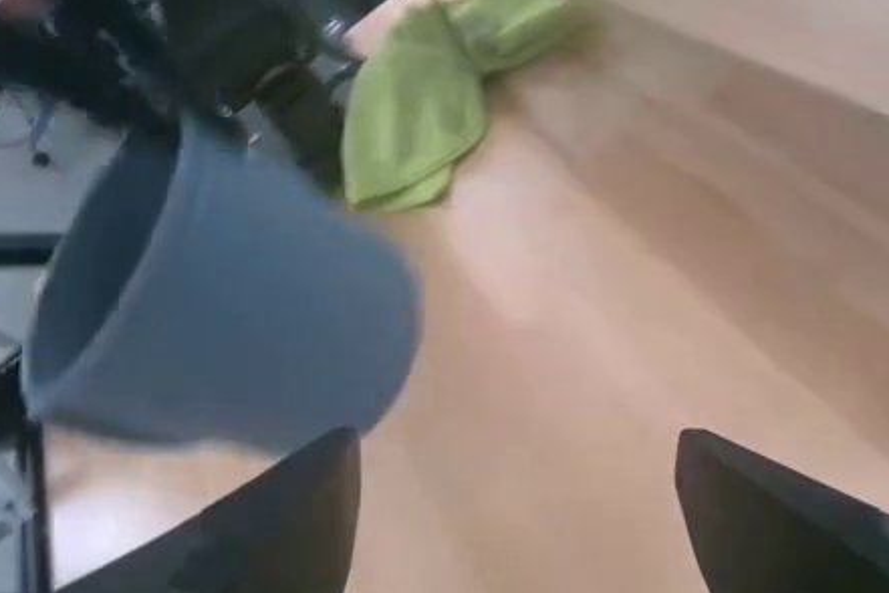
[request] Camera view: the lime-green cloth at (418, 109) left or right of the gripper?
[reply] left
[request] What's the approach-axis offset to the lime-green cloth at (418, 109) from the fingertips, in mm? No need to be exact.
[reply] 432
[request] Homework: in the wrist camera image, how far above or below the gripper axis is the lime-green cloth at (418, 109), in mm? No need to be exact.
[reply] 51 up
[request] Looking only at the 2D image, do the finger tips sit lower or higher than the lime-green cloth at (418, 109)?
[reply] lower
